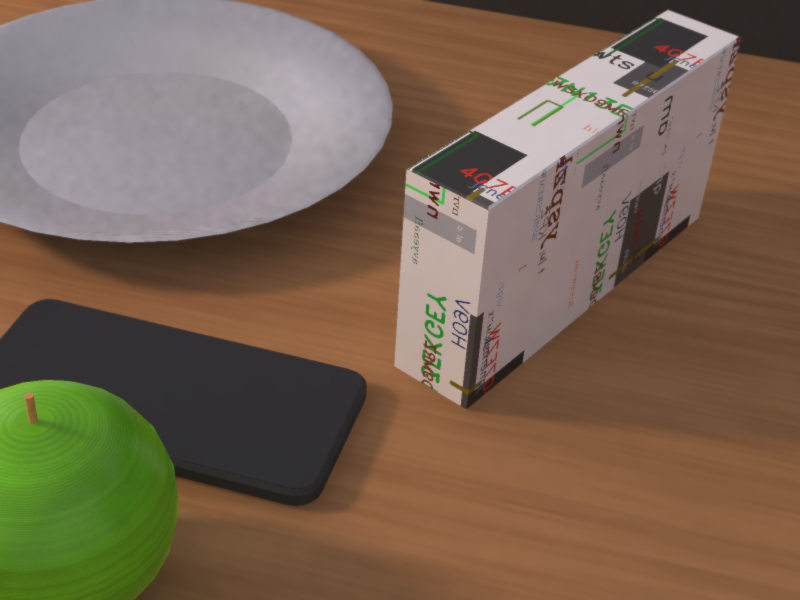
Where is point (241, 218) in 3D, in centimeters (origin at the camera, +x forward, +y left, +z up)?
(55.3, 6.8, 3.5)

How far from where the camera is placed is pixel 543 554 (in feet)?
1.440

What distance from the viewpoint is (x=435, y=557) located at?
436 mm

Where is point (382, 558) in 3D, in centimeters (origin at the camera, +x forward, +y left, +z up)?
(43.4, 0.6, -8.7)

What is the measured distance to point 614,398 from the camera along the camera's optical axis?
502mm

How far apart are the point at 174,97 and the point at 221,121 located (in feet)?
0.111

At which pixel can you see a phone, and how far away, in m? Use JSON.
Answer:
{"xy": [199, 395], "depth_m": 0.480}

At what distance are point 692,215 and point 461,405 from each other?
16.9 centimetres

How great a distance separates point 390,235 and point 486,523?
172 mm

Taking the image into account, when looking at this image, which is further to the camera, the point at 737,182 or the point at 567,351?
the point at 737,182

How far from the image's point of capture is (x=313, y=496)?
449 mm

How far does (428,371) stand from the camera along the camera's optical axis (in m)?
0.496

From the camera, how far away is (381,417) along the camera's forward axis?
0.487 m

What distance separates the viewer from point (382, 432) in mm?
481

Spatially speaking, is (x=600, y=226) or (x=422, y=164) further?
(x=600, y=226)

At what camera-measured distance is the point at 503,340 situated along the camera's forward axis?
0.490 meters

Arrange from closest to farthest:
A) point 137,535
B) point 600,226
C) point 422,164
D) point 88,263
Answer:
1. point 137,535
2. point 422,164
3. point 600,226
4. point 88,263

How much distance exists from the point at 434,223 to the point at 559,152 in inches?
2.08
